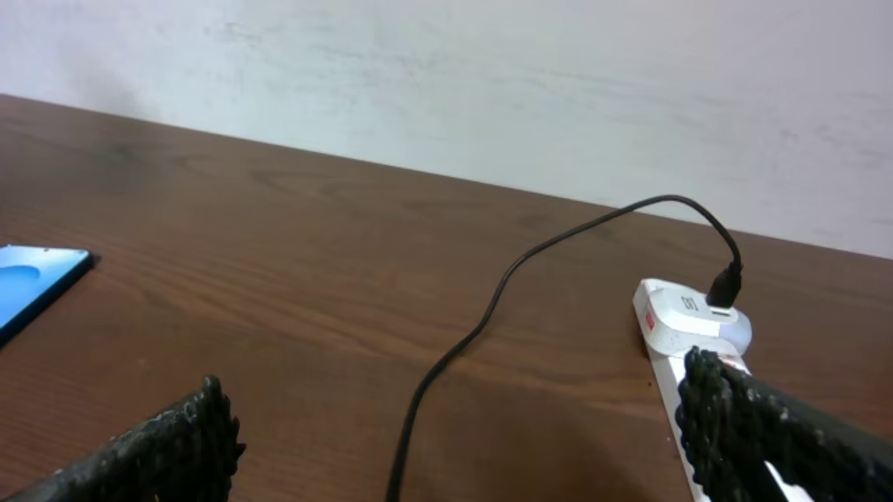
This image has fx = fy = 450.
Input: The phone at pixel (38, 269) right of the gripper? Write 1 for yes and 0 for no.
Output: 0
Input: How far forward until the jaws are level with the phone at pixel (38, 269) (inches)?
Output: Around 9.4 in to go.
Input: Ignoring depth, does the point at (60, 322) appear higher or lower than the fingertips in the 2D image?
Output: In the 2D image, the point at (60, 322) appears higher than the fingertips.
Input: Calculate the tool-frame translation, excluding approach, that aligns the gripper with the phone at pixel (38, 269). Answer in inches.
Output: Move the gripper 12.5 in left and 3.5 in down.
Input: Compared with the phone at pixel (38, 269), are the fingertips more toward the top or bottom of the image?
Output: The fingertips are nearer the bottom of the image than the phone at pixel (38, 269).
